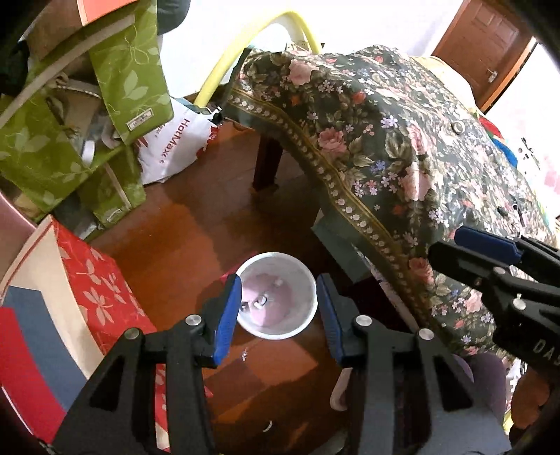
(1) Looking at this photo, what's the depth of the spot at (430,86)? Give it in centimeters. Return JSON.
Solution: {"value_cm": 44}
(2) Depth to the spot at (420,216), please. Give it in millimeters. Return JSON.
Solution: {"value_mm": 273}
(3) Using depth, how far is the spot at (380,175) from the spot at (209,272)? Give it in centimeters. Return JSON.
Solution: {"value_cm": 51}
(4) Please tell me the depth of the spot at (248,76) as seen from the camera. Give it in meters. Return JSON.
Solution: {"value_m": 0.35}
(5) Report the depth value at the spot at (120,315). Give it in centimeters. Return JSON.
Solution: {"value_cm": 33}
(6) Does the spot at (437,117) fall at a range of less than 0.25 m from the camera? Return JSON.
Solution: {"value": false}
